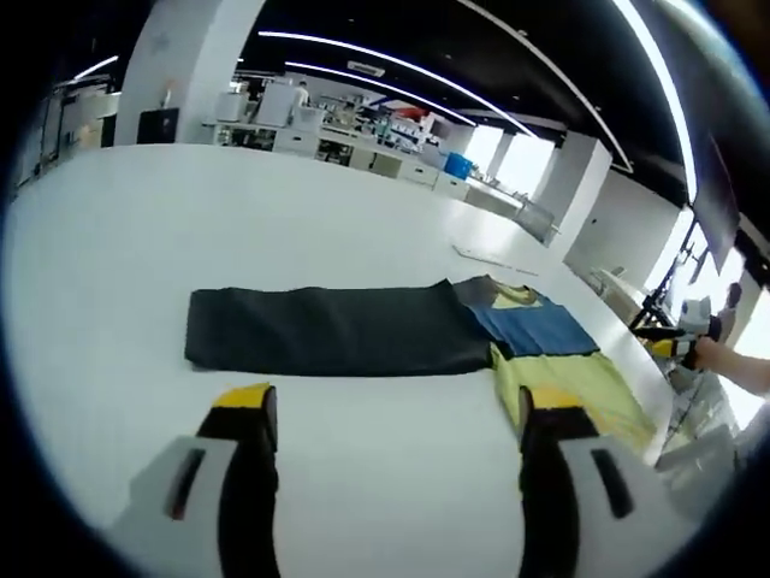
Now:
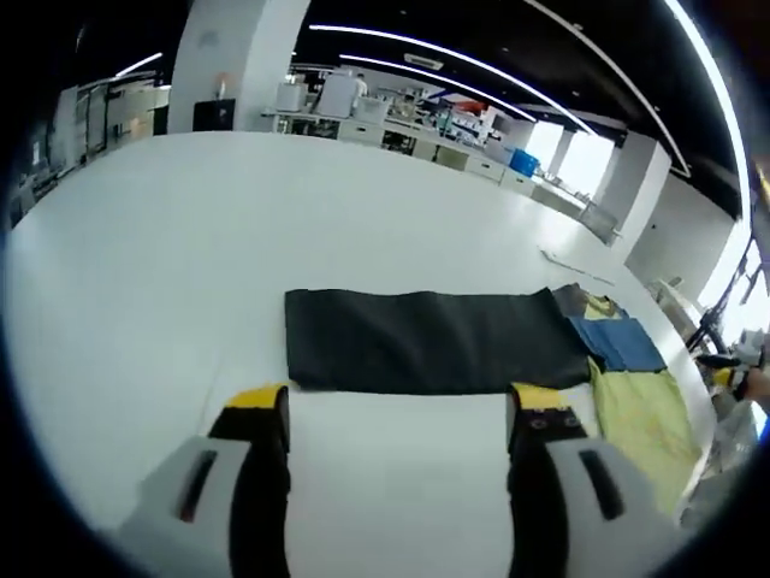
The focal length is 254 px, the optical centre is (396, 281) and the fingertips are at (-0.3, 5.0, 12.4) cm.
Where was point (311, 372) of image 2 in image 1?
[202, 359]
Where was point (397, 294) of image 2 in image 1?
[288, 290]
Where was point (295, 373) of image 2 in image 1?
[190, 361]
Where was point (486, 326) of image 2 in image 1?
[370, 316]
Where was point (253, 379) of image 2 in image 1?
[152, 371]
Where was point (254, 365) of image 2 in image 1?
[155, 358]
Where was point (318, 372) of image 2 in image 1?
[208, 360]
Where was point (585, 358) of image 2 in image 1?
[486, 344]
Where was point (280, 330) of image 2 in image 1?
[184, 326]
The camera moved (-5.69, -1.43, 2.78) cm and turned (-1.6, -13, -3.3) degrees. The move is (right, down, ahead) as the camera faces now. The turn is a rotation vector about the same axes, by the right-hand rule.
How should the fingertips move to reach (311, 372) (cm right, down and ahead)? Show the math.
Match in image 1: (202, 359)
Lens distortion: too large to triangulate
Estimated depth ≈ 15.3 cm
Right of the camera ≈ -5.6 cm
Down from the camera ≈ 6.0 cm
Offset = (right, down, depth) - fingertips = (-5.6, 6.0, 15.3) - (-0.3, 5.0, 12.4) = (-5.3, 1.0, 2.9) cm
Is that point where the fingertips would close? no
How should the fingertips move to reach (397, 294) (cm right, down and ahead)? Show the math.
Match in image 1: (288, 290)
Lens distortion: too large to triangulate
Estimated depth ≈ 24.1 cm
Right of the camera = (x - centre x) · depth / focal length = (397 - 396) · 24.1 / 254 = 0.1 cm
Down from the camera = (y - centre y) · depth / focal length = (294 - 281) · 24.1 / 254 = 1.2 cm
Offset = (right, down, depth) - fingertips = (0.1, 1.2, 24.1) - (-0.3, 5.0, 12.4) = (0.4, -3.8, 11.7) cm
Is that point where the fingertips would close? no
